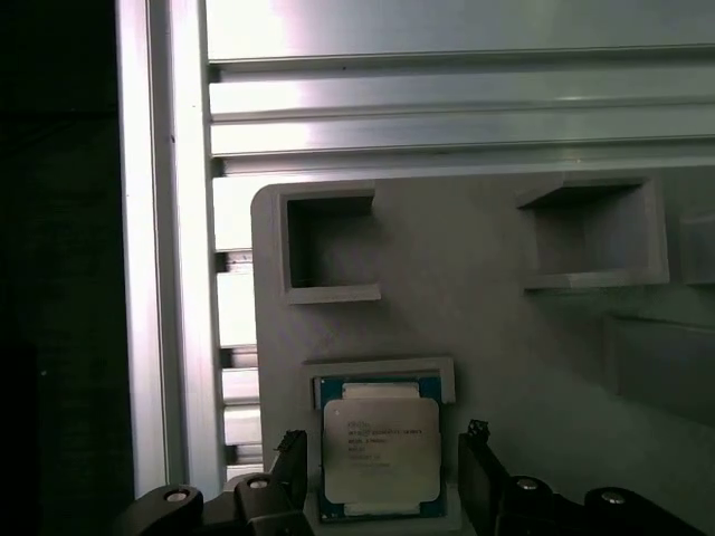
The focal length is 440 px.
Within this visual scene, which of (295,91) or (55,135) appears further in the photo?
(55,135)

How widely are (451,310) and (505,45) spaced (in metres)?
0.12

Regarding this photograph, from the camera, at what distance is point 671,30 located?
0.19 metres

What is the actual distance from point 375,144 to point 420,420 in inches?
4.41

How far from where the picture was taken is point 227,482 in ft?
0.59

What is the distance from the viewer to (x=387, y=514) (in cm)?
16.4

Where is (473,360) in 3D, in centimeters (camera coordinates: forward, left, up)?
(17.9, -4.7, -3.5)

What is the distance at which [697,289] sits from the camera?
0.597 ft

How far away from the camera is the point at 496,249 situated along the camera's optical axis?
0.18m

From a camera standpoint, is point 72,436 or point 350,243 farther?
point 72,436

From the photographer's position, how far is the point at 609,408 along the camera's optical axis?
0.588 feet

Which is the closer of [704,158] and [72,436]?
[704,158]

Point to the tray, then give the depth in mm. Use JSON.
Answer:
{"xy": [468, 323], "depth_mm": 179}

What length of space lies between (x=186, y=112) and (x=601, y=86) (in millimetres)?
178

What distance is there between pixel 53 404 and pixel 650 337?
119.2 cm

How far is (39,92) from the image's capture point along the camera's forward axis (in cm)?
100.1

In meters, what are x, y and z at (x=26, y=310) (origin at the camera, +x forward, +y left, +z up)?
(1.004, 0.756, -0.085)

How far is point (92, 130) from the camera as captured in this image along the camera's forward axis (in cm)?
100.6
